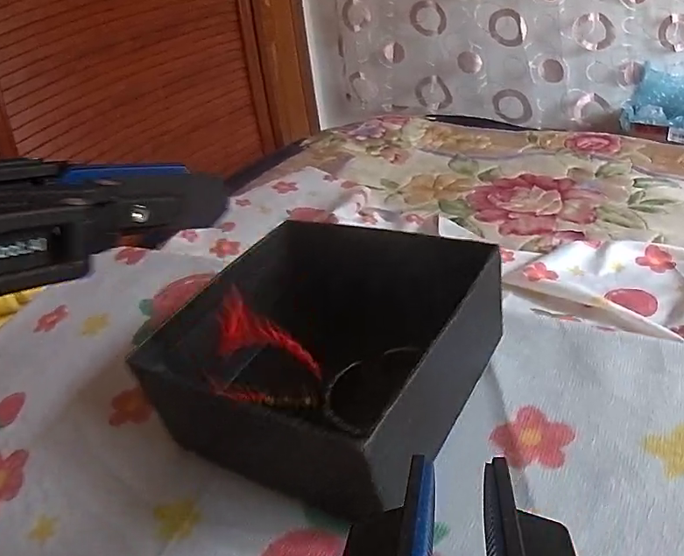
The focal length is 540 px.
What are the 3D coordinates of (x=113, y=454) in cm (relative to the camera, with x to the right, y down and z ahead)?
(-12.6, 8.8, 26.0)

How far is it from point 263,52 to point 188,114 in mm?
297

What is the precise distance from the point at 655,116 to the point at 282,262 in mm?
1727

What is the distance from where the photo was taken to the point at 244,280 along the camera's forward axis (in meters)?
0.28

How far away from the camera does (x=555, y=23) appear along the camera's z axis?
67.19 inches

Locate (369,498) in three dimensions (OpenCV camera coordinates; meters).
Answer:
(0.008, 0.076, 0.177)

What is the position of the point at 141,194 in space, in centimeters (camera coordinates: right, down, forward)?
(-6.2, -2.6, 15.5)

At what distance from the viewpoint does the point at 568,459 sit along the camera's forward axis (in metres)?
0.20

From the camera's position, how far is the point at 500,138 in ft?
4.30

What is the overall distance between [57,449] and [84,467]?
3.2 centimetres

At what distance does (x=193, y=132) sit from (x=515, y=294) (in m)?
0.84

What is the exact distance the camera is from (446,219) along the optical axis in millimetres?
961

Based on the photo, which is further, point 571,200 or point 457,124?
point 457,124

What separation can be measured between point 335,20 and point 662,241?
180.0 centimetres

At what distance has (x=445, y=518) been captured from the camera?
19.0 cm

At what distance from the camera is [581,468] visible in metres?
0.19

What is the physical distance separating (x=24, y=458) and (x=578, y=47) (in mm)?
2011

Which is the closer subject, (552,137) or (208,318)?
(208,318)

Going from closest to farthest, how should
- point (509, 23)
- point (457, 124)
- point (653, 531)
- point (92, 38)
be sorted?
point (653, 531) → point (92, 38) → point (457, 124) → point (509, 23)

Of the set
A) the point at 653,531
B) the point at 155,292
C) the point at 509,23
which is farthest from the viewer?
the point at 509,23

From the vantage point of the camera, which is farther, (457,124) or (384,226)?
(457,124)

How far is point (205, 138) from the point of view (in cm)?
124.3

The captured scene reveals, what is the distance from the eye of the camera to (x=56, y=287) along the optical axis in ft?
1.51
